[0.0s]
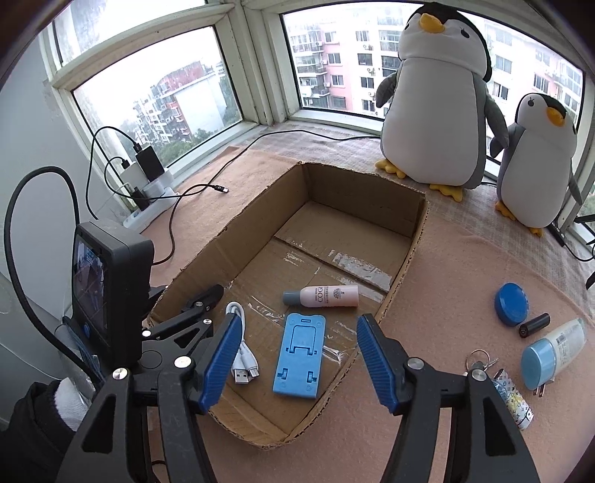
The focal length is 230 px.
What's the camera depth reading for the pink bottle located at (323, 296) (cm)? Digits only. 21.1
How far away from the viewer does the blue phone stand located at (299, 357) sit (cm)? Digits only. 18.5
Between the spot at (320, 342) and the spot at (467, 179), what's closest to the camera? spot at (320, 342)
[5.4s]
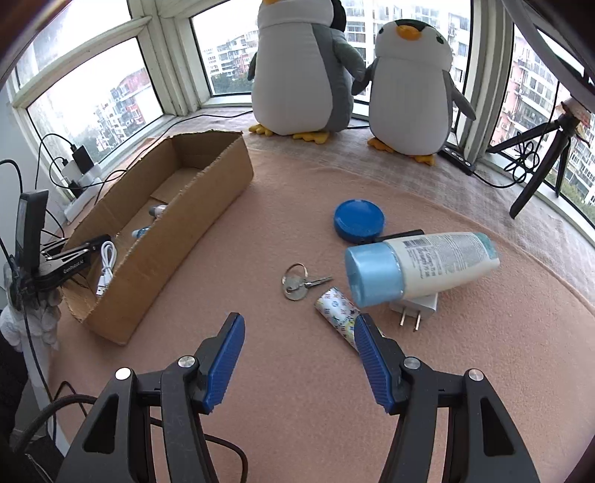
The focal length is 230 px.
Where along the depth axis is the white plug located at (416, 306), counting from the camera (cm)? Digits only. 15.3
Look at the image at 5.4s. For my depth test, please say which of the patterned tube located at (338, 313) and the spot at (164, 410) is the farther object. patterned tube located at (338, 313)
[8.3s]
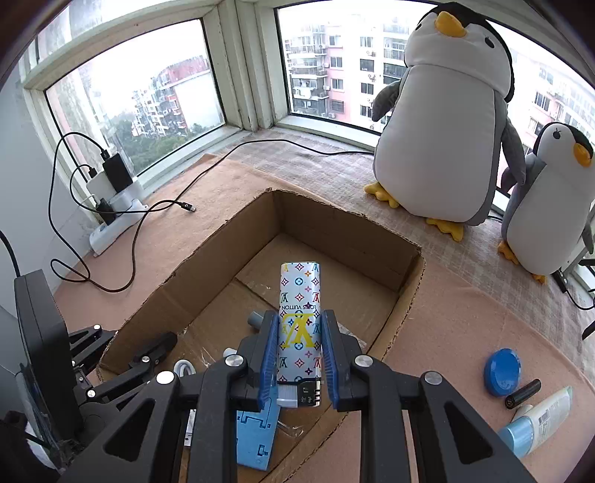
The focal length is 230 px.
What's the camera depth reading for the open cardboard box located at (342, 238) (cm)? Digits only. 21.7
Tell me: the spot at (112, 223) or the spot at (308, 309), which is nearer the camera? spot at (308, 309)
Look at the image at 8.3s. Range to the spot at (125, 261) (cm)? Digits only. 28.1
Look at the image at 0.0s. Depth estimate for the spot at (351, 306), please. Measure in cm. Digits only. 20.8
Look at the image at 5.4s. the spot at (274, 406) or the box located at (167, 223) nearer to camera spot at (274, 406)
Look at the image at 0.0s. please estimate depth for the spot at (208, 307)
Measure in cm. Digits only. 21.0
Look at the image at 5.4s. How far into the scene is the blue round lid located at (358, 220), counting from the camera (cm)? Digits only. 21.2
